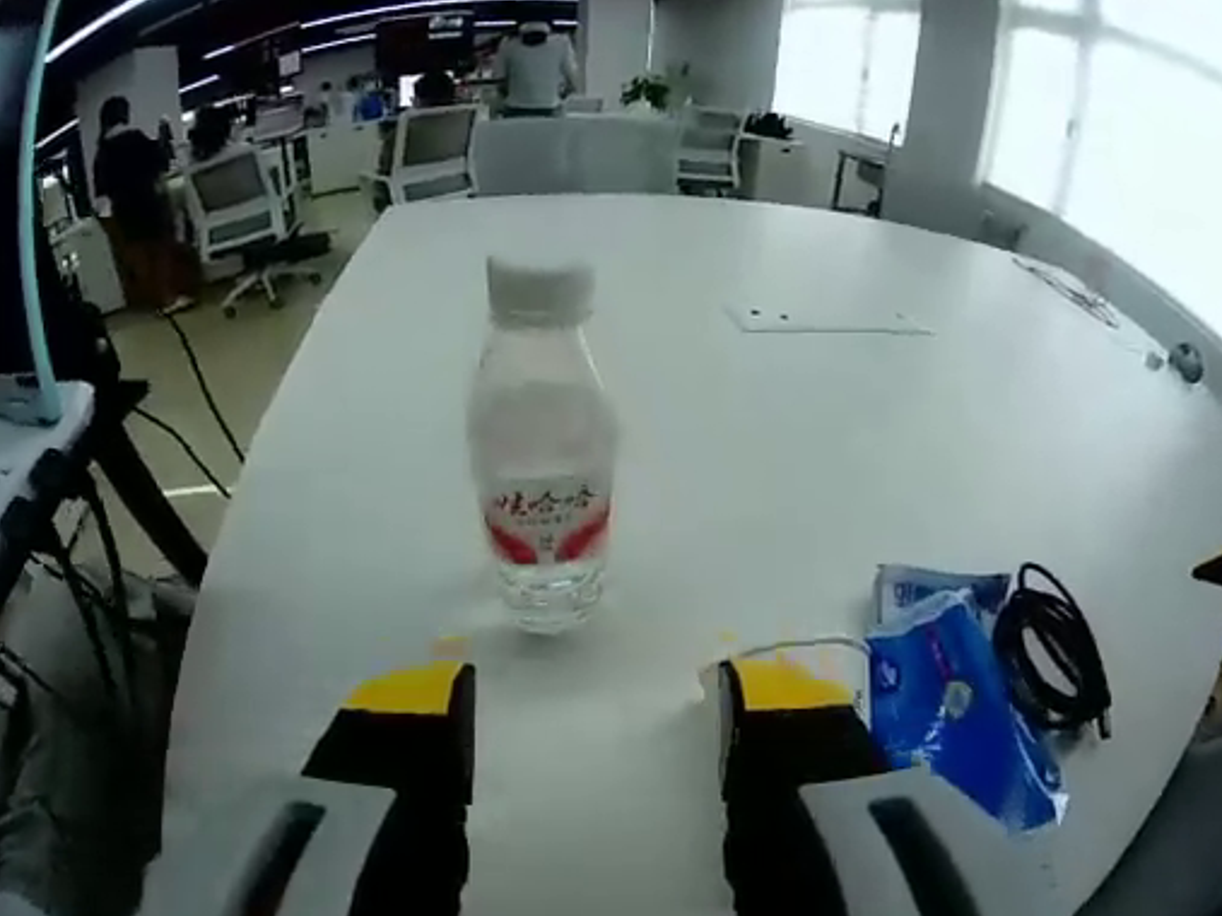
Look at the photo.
Q1. Determine the physical width of the white cap seen at column 538, row 290. Use inches.
A1. about 0.8 in

Q2. Let me know the length of the white cap seen at column 538, row 290. Use inches.
A2. about 1.1 in

Q3. How far does the camera sit from the white cap seen at column 538, row 290 (inches)?
A3. about 5.3 in

